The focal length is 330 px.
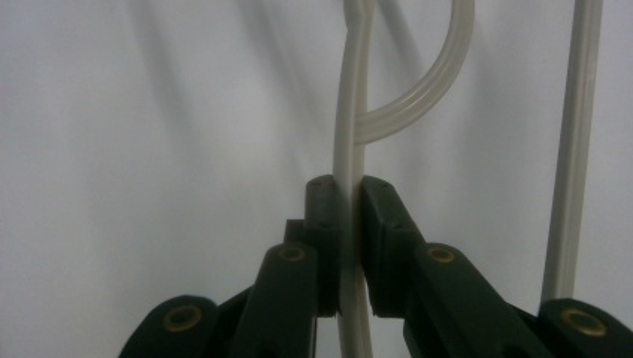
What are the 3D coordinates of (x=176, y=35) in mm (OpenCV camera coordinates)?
(-72, -76, 168)

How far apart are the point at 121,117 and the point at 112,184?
0.112 ft

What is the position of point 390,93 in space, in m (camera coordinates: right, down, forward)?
(0.039, -0.045, 0.167)

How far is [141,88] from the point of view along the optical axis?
0.539 ft

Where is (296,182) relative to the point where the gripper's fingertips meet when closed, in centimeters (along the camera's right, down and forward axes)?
(-1.8, -0.7, 4.9)

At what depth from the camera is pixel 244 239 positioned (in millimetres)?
158

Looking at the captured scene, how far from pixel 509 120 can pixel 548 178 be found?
36mm

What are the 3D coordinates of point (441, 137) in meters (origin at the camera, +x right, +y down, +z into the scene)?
(0.064, -0.022, 0.165)

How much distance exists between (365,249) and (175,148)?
0.118 m

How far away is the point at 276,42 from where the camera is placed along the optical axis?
16.9cm

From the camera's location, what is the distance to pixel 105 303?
15.3 centimetres

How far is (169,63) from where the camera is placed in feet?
0.545

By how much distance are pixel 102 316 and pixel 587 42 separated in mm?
283

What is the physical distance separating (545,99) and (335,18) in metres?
0.119

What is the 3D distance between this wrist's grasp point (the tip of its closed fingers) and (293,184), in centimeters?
5.3

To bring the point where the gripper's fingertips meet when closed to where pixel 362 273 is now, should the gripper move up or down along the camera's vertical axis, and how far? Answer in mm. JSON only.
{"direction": "down", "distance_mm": 17}

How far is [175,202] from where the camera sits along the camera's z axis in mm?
159

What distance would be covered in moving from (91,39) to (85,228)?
9.7 centimetres

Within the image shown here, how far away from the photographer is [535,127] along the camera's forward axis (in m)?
0.167

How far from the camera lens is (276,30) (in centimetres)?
16.9

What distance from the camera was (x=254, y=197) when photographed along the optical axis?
0.525ft

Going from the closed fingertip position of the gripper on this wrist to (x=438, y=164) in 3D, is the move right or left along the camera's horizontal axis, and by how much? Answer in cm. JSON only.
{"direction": "right", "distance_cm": 5.3}
